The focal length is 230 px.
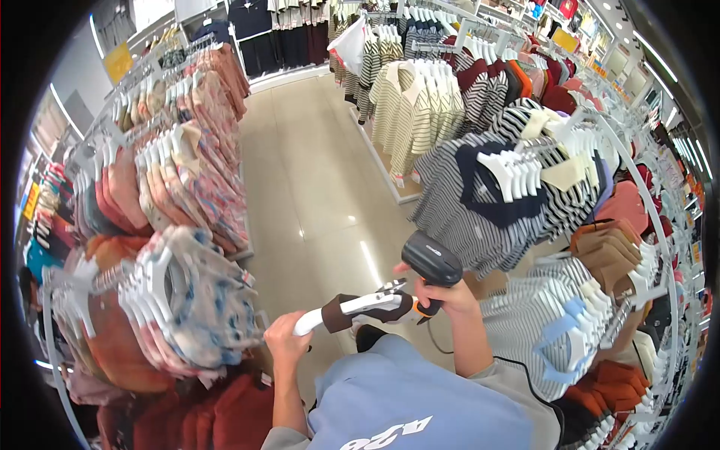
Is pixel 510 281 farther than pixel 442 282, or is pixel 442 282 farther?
pixel 510 281

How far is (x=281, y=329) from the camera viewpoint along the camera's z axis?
1.287 feet

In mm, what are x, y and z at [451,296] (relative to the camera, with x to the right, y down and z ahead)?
(131, 95, 339)

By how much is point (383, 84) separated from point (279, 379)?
1.19 m

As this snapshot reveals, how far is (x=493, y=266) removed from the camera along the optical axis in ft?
2.23

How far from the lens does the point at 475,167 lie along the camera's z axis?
2.090 feet

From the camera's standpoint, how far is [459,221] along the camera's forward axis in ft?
2.56

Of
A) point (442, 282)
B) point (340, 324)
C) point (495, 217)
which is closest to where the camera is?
point (442, 282)

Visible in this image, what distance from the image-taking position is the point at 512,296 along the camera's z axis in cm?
60.7

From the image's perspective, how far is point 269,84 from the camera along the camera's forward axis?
2309 millimetres

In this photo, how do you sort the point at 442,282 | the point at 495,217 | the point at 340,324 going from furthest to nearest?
the point at 495,217 → the point at 340,324 → the point at 442,282

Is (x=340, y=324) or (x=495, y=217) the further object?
(x=495, y=217)

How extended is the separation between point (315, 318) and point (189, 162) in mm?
689

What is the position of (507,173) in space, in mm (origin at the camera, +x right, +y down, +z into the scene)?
(375, -167, 521)

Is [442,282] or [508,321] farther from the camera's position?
[508,321]

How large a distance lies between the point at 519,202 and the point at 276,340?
69.9 centimetres

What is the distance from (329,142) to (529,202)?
1.81 m

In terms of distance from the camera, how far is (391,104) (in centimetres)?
97.0

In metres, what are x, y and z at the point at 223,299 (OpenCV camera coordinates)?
(-0.517, 0.228, 0.689)

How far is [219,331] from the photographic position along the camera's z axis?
551 millimetres

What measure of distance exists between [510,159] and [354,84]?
1.25m

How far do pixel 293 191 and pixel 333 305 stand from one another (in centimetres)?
145.7

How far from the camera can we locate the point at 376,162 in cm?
194.7
